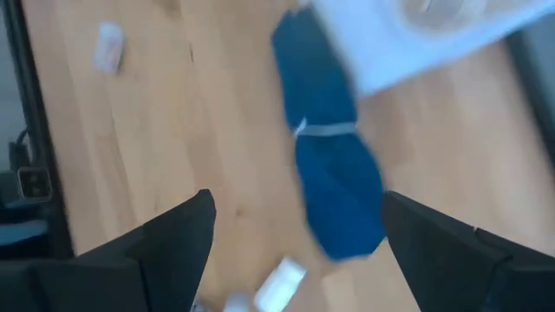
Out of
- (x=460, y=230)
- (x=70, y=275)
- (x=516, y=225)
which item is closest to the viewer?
(x=70, y=275)

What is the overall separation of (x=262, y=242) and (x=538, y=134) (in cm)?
45.5

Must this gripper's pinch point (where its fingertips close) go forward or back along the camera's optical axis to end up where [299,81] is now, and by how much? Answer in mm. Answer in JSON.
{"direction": "forward", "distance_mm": 253}

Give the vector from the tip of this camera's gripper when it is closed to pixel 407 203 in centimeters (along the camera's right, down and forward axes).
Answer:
(3.2, -0.3, -1.8)

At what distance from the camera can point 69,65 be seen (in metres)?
0.431

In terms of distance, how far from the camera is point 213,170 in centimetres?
42.1

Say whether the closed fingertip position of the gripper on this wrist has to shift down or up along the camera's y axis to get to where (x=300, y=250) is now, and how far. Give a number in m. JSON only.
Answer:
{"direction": "down", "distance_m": 0.124}

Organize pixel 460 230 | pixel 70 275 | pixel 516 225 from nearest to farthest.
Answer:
pixel 70 275
pixel 460 230
pixel 516 225

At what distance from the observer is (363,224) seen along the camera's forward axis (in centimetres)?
35.7

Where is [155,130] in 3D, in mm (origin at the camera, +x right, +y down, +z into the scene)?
(-183, -36, 424)

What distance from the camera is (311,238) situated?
1.363ft

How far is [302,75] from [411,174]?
225 millimetres

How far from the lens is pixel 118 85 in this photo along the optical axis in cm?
42.9

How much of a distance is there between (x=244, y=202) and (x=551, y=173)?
470 millimetres

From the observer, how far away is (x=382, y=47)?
0.261 metres

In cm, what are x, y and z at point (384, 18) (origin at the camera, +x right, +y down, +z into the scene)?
(9.2, -11.5, 23.7)

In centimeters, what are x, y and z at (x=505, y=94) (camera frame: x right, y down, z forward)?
(35.7, -9.3, 43.4)

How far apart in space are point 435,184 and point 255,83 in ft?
1.033

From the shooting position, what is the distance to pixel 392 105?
43.2 cm

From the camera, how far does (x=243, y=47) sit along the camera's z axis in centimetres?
43.9

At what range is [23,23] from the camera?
43.5 centimetres

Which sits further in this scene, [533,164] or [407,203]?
[533,164]

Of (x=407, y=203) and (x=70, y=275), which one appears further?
(x=407, y=203)

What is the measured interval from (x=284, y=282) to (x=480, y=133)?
1.222ft

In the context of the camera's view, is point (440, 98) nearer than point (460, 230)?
No

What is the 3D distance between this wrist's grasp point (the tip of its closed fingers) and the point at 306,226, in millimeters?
322

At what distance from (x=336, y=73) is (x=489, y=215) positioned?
1.055 feet
